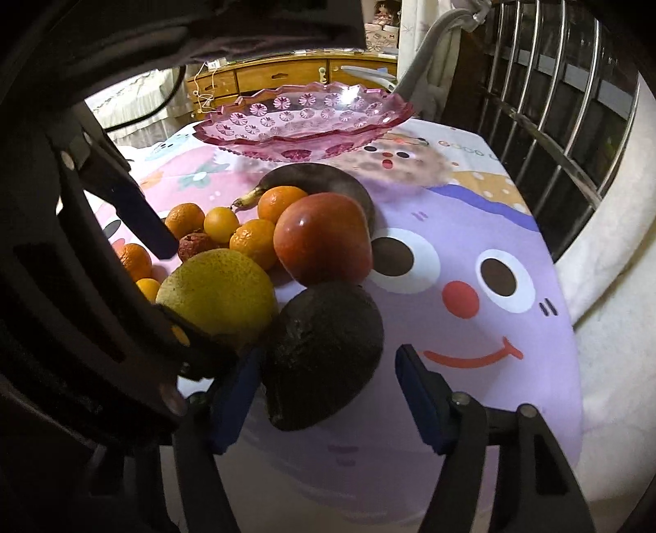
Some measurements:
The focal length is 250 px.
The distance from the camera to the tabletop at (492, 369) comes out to 141 millimetres.
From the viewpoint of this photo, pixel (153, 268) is 199 millimetres away.
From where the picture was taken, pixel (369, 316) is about 117 millimetres away.
